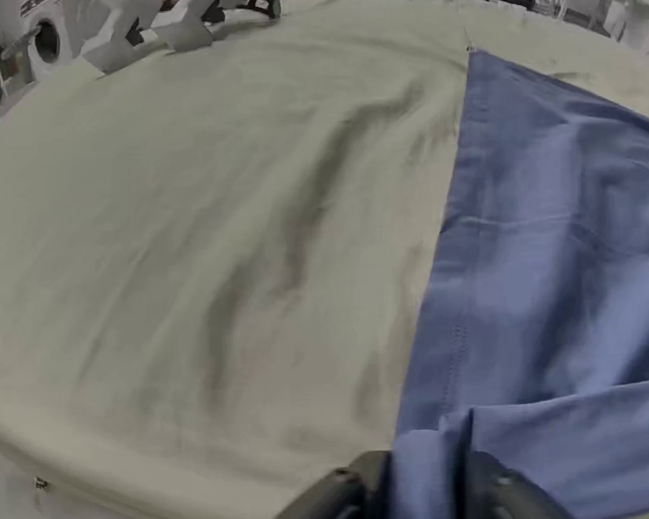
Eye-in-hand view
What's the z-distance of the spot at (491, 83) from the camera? about 11.2 in
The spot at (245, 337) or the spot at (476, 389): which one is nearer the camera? the spot at (476, 389)
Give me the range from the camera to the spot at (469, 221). about 6.8 in
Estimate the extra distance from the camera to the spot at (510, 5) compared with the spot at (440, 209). about 21.7 in
